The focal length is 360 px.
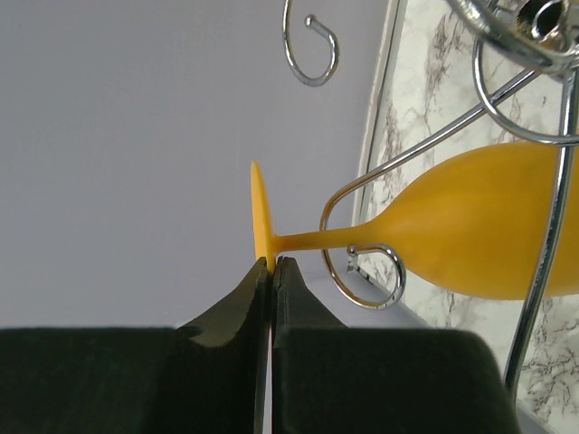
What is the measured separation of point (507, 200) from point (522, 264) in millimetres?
26

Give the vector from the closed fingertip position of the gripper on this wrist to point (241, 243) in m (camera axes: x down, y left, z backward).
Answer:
(0.019, 0.081, -0.459)

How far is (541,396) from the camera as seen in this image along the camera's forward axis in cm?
42.8

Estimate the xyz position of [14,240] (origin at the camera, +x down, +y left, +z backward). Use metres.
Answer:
(0.023, 0.345, -0.434)

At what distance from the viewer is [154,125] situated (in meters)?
0.459

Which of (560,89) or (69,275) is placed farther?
(69,275)

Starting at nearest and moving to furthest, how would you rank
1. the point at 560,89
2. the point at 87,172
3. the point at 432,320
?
the point at 560,89
the point at 87,172
the point at 432,320

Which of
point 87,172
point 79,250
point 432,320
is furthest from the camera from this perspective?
point 432,320

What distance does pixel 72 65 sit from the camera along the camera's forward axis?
39.0 cm

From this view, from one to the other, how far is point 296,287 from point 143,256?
1.569ft

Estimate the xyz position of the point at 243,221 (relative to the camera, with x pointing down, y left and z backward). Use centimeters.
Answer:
(-0.1, 8.1, -59.1)

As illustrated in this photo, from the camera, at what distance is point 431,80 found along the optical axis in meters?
0.492

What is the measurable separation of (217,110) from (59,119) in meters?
0.190

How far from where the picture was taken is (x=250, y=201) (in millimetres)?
580

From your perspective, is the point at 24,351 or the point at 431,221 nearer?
the point at 24,351

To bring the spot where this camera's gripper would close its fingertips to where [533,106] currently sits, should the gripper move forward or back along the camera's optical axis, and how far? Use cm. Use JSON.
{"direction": "forward", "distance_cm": 23.5}

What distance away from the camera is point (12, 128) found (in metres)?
0.388

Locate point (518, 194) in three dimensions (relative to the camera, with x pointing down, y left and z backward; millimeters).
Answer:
(-10, -86, -134)

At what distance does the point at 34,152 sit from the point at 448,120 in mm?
519

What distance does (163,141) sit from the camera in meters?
0.472

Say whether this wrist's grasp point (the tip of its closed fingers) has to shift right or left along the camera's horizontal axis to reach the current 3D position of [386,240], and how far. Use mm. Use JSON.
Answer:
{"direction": "right", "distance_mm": 47}

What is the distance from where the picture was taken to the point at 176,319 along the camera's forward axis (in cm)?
60.5

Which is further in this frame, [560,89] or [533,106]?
[533,106]

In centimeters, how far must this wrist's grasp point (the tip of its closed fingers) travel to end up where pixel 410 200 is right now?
6.4

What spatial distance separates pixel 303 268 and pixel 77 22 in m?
0.519

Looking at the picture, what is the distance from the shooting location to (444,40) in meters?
0.464

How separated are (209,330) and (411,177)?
52.8cm
